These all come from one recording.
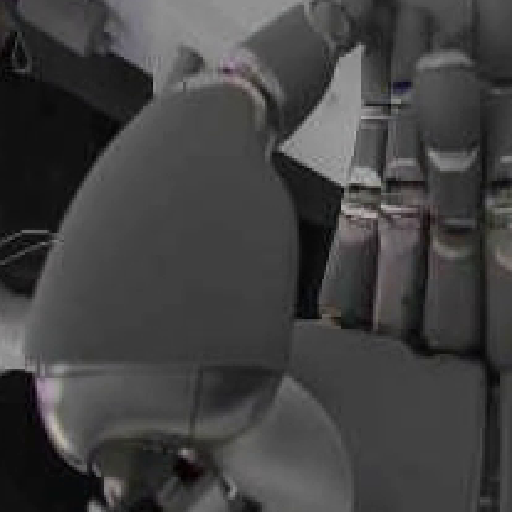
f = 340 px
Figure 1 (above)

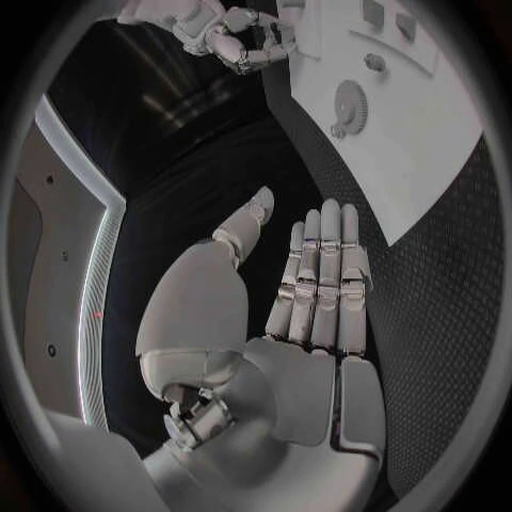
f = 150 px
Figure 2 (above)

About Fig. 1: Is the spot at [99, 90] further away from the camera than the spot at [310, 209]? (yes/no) No
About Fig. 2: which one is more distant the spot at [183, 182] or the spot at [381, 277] The more distant is the spot at [183, 182].
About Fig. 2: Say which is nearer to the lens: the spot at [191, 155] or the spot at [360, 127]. Looks like the spot at [360, 127].
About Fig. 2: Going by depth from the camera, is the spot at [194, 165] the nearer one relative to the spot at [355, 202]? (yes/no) No
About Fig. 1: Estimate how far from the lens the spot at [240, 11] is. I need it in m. 0.135 m or so.
